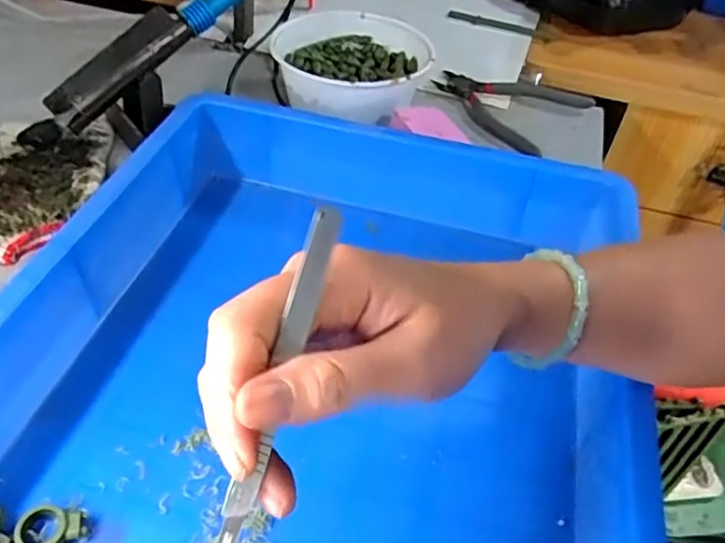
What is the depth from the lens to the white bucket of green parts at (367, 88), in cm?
66.4
